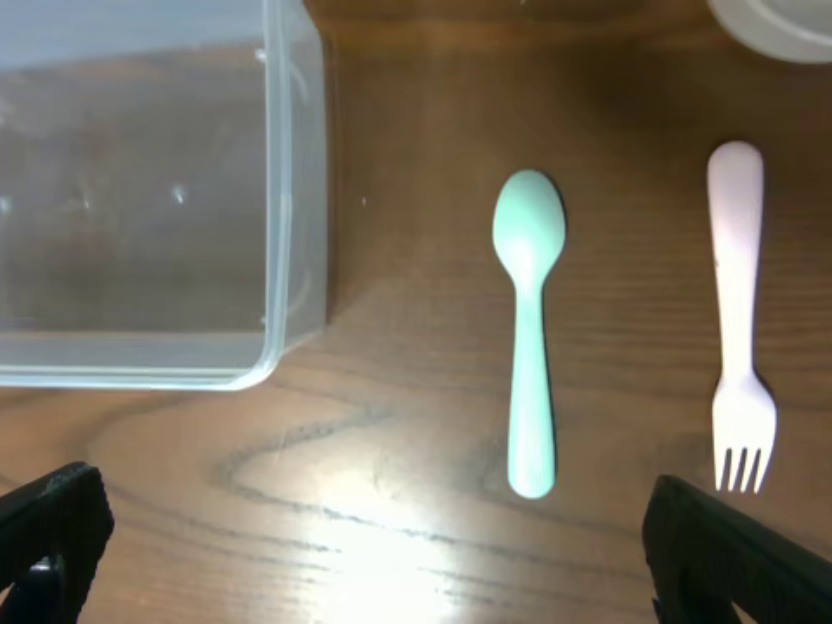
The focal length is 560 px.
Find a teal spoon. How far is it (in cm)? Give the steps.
Position in the image: (529, 224)
Edges: (529, 170), (529, 498)
Apparent span = 498 − 170 = 328 px
Real span ≈ 15.9 cm
Depth = focal length × real span / apparent span = 560 × 15.9 / 328 = 27.1 cm
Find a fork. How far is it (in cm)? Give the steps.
Position in the image: (744, 409)
Edges: (738, 142), (745, 489)
Apparent span = √((745 − 738)² + (489 − 142)²) = 347 px
Real span ≈ 15.8 cm
Depth = focal length × real span / apparent span = 560 × 15.8 / 347 = 25.5 cm
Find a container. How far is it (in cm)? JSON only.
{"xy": [73, 141], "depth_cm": 32.7}
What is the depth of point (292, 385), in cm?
30.5
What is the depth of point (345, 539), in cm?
30.3
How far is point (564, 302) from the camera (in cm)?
27.3
